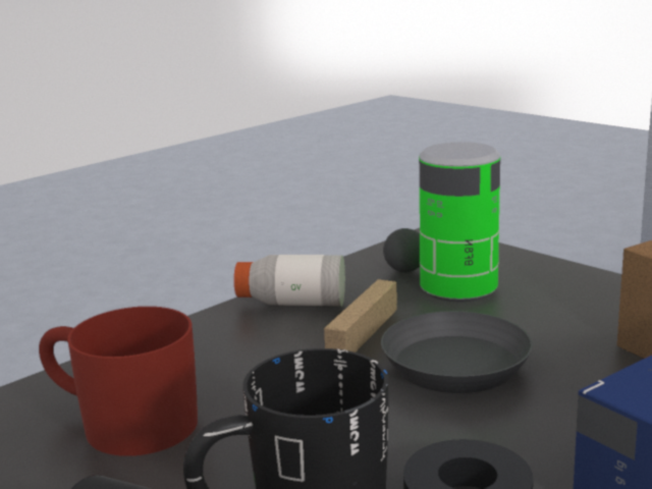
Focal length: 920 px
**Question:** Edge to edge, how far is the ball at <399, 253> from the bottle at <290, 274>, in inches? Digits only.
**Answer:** 2.1

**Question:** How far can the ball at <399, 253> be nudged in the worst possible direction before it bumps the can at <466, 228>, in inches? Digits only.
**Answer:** 0.4

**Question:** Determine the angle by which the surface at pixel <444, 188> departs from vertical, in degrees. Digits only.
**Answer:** 0

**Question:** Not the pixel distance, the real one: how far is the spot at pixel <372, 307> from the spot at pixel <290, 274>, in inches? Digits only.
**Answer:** 3.2

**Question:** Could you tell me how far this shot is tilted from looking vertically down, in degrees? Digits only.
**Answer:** 70

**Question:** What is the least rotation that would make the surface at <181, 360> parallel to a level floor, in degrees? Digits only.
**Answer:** 89

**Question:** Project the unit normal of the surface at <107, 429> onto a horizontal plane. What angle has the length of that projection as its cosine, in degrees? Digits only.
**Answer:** 3

